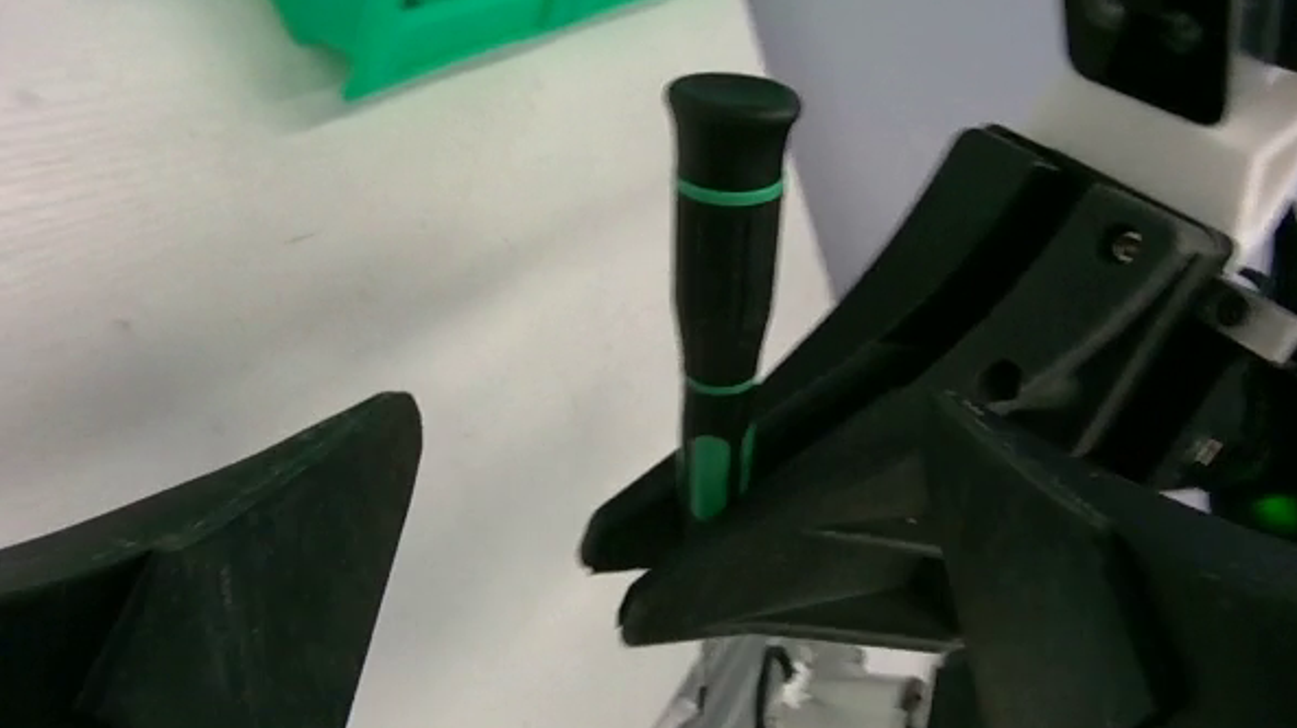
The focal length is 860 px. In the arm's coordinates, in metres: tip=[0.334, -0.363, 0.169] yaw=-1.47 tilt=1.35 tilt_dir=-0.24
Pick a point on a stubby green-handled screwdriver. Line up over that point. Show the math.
Stubby green-handled screwdriver: at (731, 119)
Going straight down, the gripper lands at: (667, 411)
Offset right in the image: about -0.033 m (measured parallel to the ground, though from here the point appears right of the landing spot)
Offset up in the image: about 0.031 m
Image right, in the arm's axes = (cos(yaw), sin(yaw)) = (cos(-1.47), sin(-1.47)) = (0.101, -0.995)
Image up, in the arm's axes = (-sin(yaw), cos(yaw)) = (0.995, 0.101)
Move = offset right * image right + offset up * image up = -0.033 * (0.101, -0.995) + 0.031 * (0.995, 0.101) = (0.028, 0.036) m
New position = tip + move = (0.334, -0.363) + (0.028, 0.036) = (0.362, -0.327) m
Distance to move = sqrt(0.028^2 + 0.036^2) = 0.046 m
Already lined up (within 0.02 m)? 0.046 >= 0.02, so no
